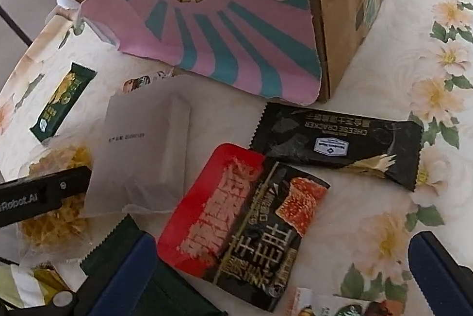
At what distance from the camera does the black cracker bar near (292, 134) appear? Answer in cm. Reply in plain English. The camera is separated from the black cracker bar near (292, 134) by 17.6 cm.
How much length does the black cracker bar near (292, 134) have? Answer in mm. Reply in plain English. The estimate for the length of the black cracker bar near (292, 134) is 99 mm.
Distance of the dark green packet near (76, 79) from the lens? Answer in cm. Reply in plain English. In camera coordinates, the dark green packet near (76, 79) has a depth of 26.4 cm.
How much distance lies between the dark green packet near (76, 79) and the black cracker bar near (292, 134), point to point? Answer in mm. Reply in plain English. A string stretched from the dark green packet near (76, 79) to the black cracker bar near (292, 134) would measure 256 mm.
